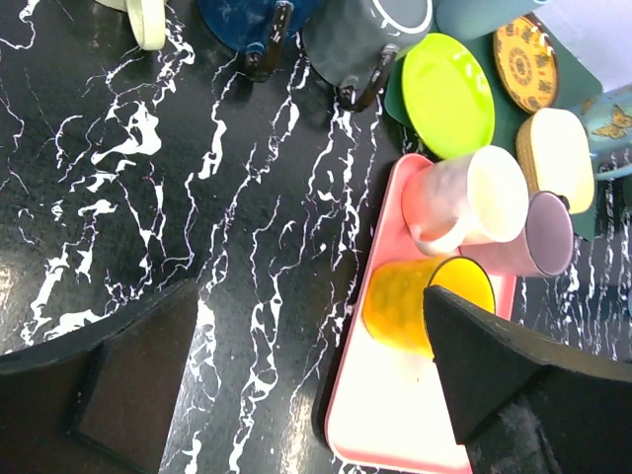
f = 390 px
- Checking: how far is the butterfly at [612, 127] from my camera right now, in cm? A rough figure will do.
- 53 cm
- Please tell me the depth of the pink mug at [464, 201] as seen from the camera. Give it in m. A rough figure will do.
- 0.33 m
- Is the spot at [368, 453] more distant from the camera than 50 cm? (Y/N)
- N
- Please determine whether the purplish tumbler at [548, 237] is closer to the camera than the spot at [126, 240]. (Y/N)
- N
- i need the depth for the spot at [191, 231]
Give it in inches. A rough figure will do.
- 12 in
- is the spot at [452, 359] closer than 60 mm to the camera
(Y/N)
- N
